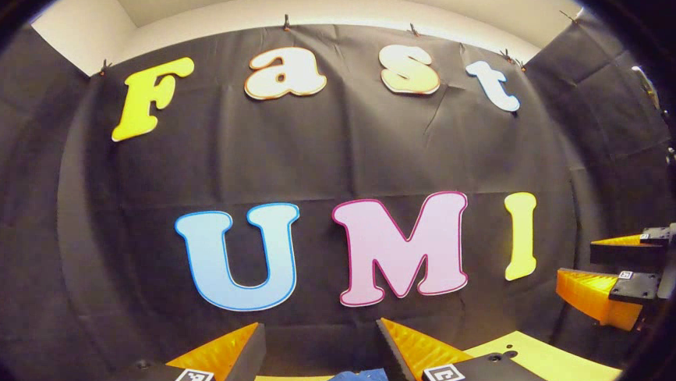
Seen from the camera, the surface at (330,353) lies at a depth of 22.7 inches.
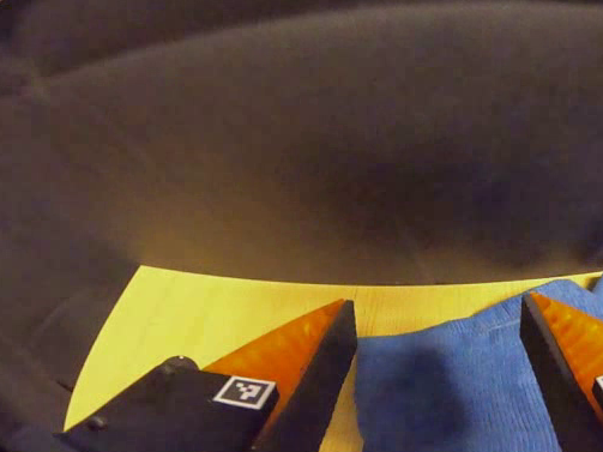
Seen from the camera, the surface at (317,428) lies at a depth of 4.4 inches.
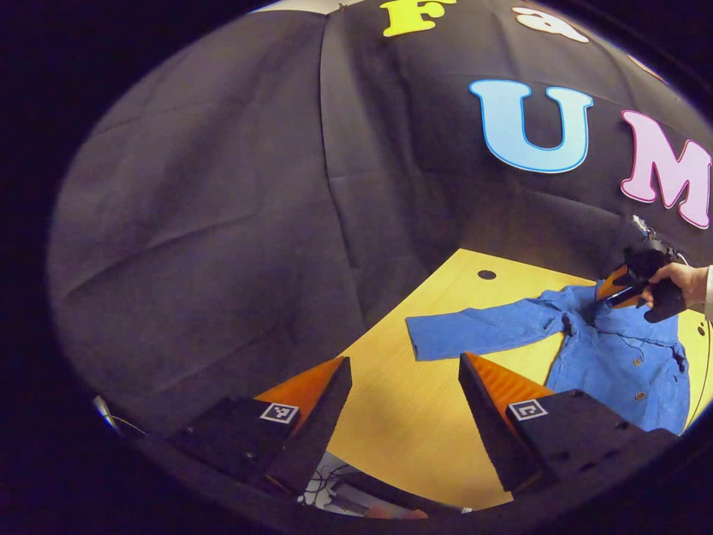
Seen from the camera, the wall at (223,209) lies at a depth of 20.7 inches.
